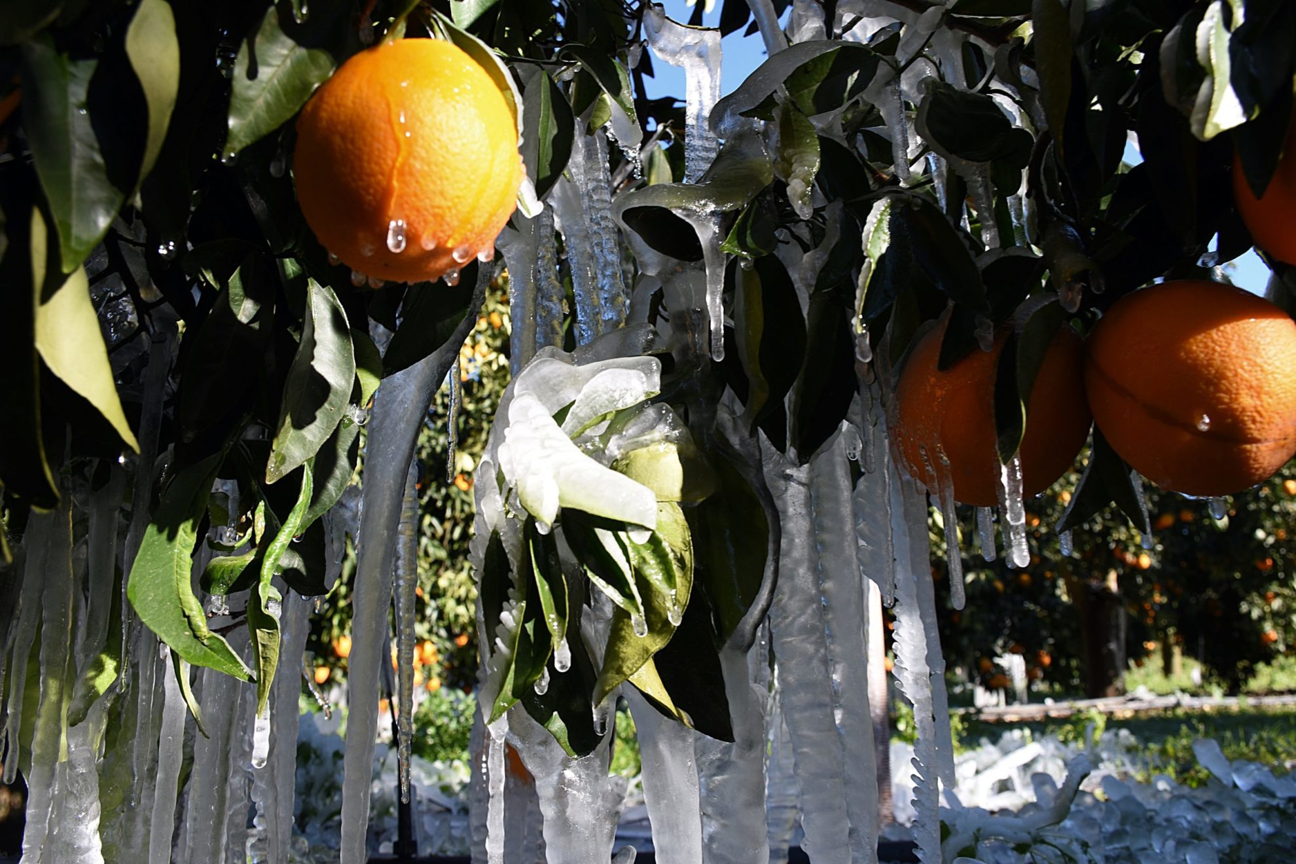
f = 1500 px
The orange at pixel x=407, y=161 measures 7.6 cm across.
The actual length of the ice-coated leaf at pixel x=72, y=334 is close to 7.3 cm.
